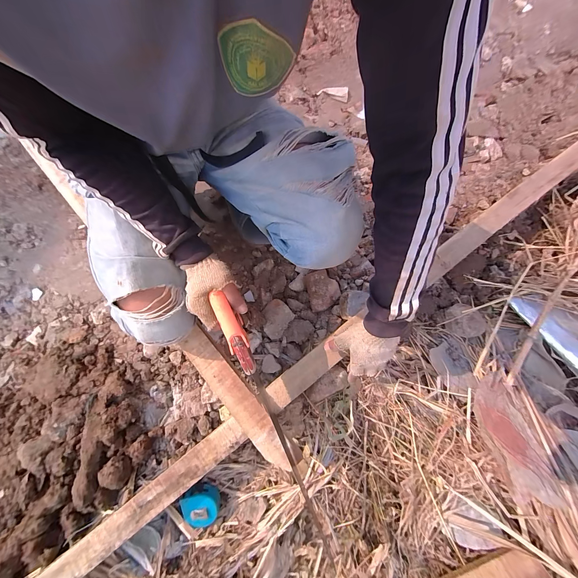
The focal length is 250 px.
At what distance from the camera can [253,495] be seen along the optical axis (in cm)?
56.4

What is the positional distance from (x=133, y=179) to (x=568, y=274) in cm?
81.6

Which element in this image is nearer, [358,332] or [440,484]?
[358,332]

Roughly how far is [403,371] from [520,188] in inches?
20.01

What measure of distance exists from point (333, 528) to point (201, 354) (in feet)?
1.519

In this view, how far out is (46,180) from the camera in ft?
2.387

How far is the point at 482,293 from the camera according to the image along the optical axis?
2.105ft

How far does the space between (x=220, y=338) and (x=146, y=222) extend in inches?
13.02

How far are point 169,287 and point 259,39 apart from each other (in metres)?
0.345

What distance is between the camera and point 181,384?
1.988ft

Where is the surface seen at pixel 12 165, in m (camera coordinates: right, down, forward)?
(-0.821, -0.367, 0.734)

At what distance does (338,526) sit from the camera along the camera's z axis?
0.526 m

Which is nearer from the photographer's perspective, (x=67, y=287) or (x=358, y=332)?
(x=358, y=332)

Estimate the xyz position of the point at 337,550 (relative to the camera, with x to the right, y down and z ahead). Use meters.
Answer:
(0.097, 0.523, 0.496)

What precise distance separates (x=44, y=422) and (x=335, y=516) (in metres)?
0.680

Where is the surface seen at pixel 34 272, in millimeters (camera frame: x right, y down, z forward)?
(-701, -46, 683)

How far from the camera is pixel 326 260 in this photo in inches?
12.48

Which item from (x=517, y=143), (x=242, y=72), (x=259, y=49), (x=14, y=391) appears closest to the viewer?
(x=259, y=49)

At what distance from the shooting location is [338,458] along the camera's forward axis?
1.814 ft

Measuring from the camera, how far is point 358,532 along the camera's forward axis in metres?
0.509

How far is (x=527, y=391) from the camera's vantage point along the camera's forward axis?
517 millimetres

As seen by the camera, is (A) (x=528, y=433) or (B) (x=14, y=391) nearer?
(A) (x=528, y=433)

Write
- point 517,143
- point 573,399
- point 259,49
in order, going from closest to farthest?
point 259,49 < point 573,399 < point 517,143
